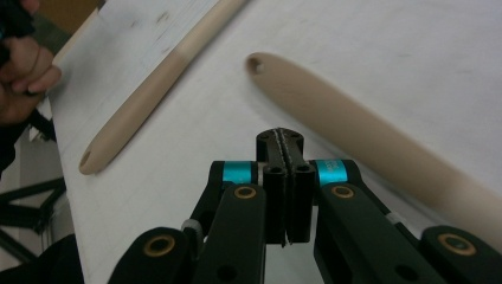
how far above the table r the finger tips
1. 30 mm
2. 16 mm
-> 2
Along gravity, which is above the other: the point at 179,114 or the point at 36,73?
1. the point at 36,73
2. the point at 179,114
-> 1
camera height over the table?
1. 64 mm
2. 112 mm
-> 2
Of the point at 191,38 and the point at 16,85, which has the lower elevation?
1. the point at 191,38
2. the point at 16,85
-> 1
